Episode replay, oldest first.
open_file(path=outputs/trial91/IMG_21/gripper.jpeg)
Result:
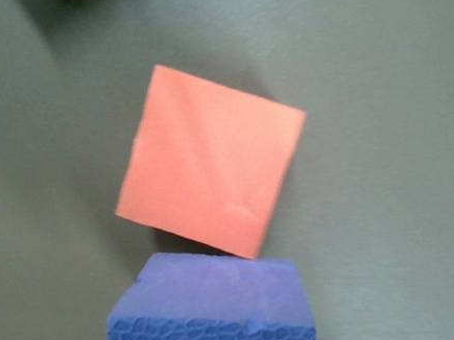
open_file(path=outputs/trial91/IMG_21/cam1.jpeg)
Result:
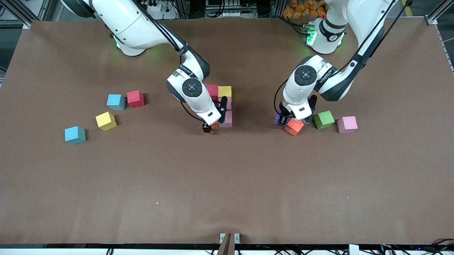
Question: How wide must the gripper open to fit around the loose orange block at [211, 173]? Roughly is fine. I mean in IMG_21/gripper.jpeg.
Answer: roughly 6 centimetres

